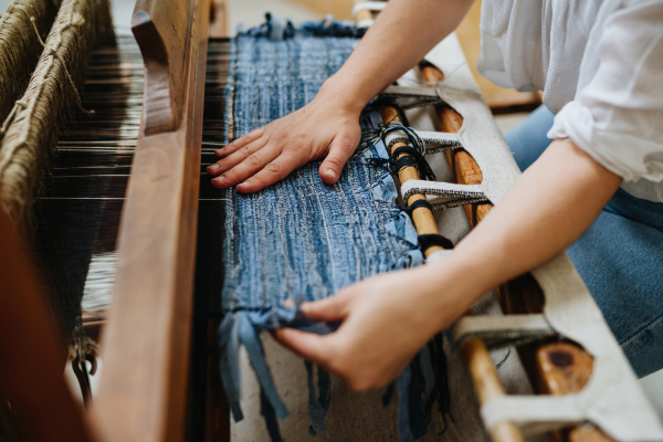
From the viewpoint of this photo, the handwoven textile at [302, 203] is 72cm away.
